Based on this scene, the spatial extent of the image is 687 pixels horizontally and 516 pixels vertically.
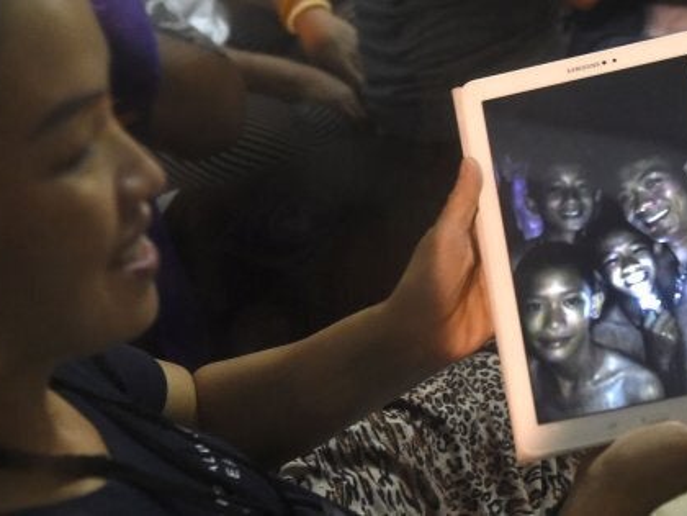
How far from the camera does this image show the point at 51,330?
0.41 m

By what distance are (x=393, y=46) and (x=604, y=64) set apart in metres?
0.33

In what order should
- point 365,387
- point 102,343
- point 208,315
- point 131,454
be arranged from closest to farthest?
point 102,343, point 131,454, point 365,387, point 208,315

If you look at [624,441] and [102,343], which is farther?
[624,441]

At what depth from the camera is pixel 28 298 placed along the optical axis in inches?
15.6

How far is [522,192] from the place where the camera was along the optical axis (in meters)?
0.58

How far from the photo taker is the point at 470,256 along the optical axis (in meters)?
0.63

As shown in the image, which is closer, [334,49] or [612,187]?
[612,187]

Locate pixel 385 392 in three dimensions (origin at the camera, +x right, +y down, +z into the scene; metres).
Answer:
(0.03, 0.09, 0.67)

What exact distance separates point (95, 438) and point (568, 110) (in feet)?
1.00

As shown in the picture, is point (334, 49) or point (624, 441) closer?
point (624, 441)

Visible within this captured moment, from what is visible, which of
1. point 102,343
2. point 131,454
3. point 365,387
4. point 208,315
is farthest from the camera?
point 208,315

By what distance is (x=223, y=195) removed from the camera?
786 mm

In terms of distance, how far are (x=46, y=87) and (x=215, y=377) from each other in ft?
1.08

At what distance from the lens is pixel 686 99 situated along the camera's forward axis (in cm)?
57

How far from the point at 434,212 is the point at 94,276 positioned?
0.38 meters

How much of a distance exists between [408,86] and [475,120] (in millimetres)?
292

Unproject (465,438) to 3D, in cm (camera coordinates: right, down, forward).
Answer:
(8, 12, 70)

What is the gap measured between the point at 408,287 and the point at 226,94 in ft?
0.60

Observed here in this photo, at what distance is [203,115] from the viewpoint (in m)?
0.68

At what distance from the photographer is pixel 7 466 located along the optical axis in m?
0.44

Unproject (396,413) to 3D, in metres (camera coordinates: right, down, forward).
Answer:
(0.04, 0.10, 0.71)

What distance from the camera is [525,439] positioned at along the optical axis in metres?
0.55
